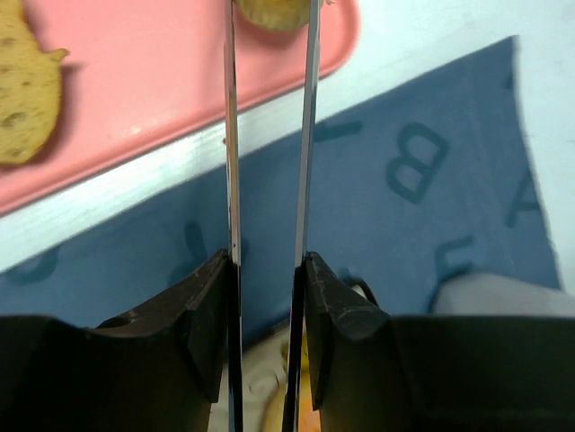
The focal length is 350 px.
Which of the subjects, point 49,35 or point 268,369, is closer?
point 49,35

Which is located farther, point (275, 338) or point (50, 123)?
point (275, 338)

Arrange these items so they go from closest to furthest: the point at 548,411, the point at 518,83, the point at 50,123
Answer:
the point at 548,411 < the point at 50,123 < the point at 518,83

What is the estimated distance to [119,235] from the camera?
215 millimetres

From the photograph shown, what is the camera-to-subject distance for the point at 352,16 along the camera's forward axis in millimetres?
236

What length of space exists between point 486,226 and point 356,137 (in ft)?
0.486

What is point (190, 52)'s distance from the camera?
0.696ft

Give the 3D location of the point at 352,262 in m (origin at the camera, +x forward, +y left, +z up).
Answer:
(0.267, -0.054, -0.032)

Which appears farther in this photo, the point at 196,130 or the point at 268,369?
the point at 268,369

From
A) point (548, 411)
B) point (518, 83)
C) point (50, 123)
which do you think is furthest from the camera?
point (518, 83)

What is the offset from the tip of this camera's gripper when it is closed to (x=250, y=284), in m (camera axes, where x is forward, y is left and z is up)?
(0.096, 0.016, -0.029)

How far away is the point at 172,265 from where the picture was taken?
0.228 m

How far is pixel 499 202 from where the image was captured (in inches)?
11.87

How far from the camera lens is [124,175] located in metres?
0.214

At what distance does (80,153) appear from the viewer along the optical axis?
0.664 feet

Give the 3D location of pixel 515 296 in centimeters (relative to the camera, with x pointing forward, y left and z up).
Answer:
(24.0, -16.1, -5.3)

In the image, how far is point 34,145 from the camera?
176mm

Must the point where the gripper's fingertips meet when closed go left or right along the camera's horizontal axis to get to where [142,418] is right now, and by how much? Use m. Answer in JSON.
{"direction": "left", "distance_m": 0.020}

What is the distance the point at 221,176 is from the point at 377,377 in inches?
7.65

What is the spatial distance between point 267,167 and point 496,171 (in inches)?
7.89

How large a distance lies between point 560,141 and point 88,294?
402mm

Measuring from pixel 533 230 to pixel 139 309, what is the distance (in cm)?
35.2

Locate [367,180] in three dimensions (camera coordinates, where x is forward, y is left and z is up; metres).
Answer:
(0.260, -0.064, 0.029)

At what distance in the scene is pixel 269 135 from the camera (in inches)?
9.29

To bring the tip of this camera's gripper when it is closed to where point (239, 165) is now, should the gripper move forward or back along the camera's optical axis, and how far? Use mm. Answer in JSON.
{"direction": "forward", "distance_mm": 80}

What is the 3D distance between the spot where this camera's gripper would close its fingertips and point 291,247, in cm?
10.2

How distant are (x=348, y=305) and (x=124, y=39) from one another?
19.9 centimetres
